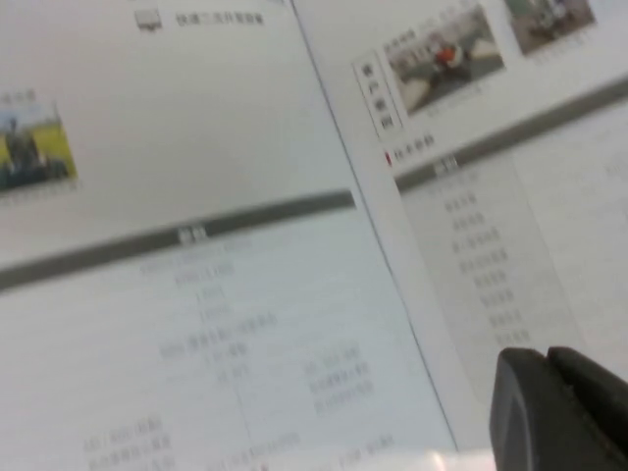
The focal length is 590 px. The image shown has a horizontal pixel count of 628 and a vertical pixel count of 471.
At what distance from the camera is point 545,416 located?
86mm

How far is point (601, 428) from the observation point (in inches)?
3.44

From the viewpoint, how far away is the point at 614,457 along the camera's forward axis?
7.6 centimetres

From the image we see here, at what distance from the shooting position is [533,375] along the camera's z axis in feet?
0.32

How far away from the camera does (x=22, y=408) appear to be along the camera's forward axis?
0.551 feet

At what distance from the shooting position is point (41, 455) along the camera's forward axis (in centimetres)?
16.7

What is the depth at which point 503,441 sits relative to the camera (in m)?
0.11

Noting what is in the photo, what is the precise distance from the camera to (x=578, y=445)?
3.09 inches
